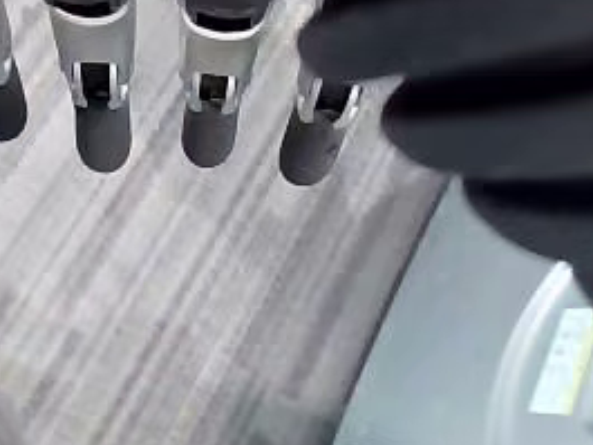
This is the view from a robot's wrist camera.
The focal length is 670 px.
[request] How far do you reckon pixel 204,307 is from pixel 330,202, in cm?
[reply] 19.4
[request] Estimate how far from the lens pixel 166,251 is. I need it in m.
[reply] 0.650
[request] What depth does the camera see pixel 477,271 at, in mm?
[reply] 683
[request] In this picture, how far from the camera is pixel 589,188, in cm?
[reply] 6.9
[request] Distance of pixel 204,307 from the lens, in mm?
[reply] 660
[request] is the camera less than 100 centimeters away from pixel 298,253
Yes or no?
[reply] Yes.
